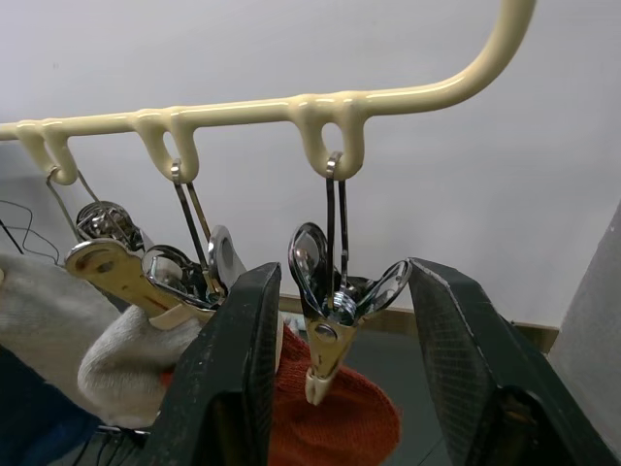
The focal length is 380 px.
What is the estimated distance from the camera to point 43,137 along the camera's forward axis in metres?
0.14

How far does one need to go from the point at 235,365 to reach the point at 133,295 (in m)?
0.07

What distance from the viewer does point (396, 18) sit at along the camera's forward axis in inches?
25.84

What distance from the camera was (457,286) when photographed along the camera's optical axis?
0.08m

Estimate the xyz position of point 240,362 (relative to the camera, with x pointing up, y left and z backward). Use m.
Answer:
(-0.022, 0.012, -0.063)

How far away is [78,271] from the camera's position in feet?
0.37

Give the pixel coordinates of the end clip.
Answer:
[335, 301]

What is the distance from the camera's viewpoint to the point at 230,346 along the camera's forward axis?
67 millimetres

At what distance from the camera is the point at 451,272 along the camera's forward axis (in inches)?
3.46

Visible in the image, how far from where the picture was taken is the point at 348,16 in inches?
26.46

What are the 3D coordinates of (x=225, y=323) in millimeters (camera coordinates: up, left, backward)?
(-18, 16, -72)

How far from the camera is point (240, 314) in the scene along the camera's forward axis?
7.4 centimetres
